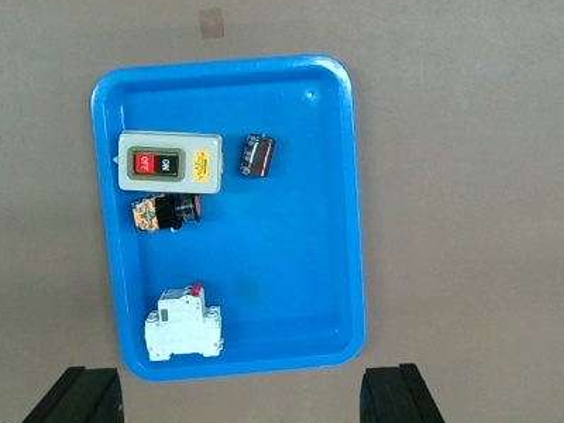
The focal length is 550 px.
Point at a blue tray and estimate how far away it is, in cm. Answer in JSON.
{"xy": [274, 247], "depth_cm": 60.4}
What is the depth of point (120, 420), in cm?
20.0
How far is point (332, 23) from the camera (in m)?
0.57
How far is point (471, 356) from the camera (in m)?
0.63
